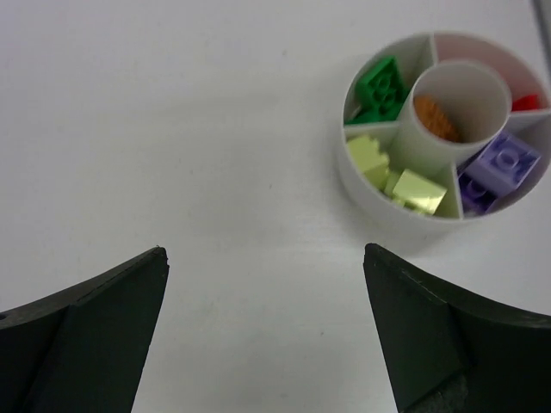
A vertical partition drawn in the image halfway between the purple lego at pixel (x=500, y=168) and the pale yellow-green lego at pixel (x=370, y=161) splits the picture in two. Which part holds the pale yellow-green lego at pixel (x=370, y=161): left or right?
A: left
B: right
A
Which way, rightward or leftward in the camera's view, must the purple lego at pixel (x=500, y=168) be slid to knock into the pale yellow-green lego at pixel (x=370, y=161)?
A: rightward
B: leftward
B
